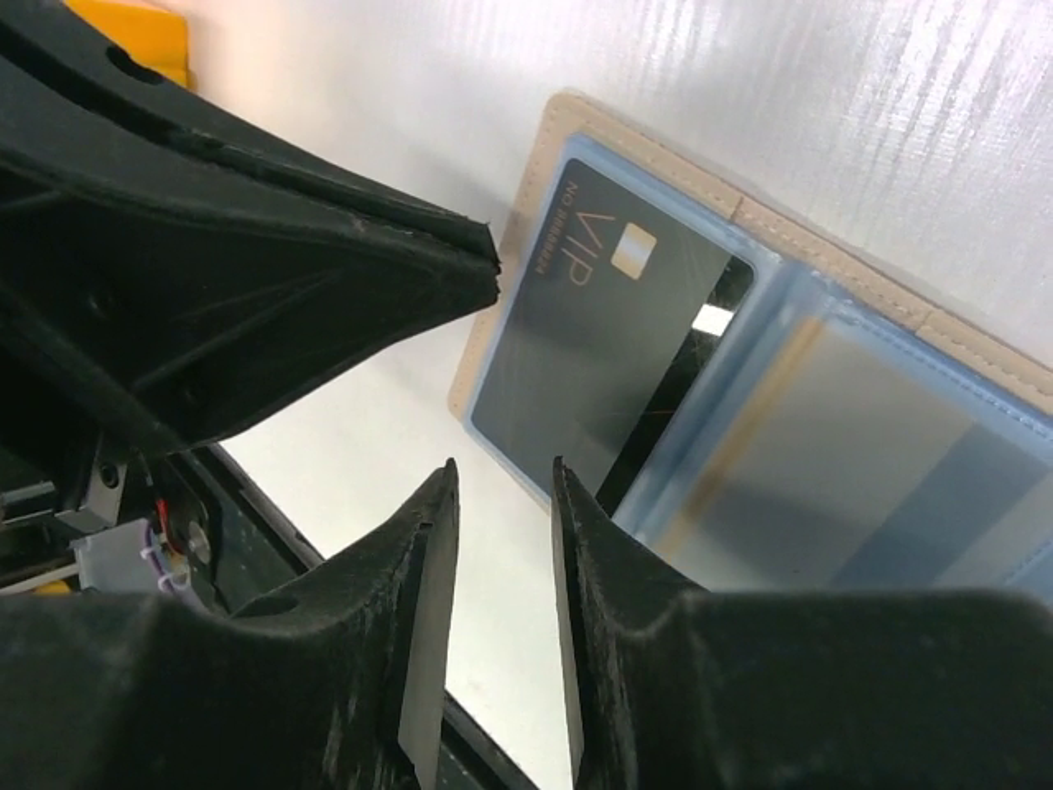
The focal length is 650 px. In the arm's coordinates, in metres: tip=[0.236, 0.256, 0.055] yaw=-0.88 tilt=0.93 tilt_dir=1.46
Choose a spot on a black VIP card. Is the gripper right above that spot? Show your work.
Black VIP card: pixel (619, 278)
Spot straight below the gripper: (595, 448)
Error right in the picture ≈ 0.006 m
Error up in the picture ≈ 0.045 m
Picture right, in the arm's axes = (cos(yaw), sin(yaw)) = (cos(-0.88), sin(-0.88)) = (0.637, -0.771)
Picture up, in the arm's axes = (-sin(yaw), cos(yaw)) = (0.771, 0.637)
Move = error right · picture right + error up · picture up = 0.006 · (0.637, -0.771) + 0.045 · (0.771, 0.637) = (0.039, 0.024) m
Goal = tip + move = (0.236, 0.256) + (0.039, 0.024) = (0.275, 0.280) m
Distance to move = √(0.039² + 0.024²) = 0.046 m
Lined up (within 0.02 m)? 0.046 ≥ 0.02, so no
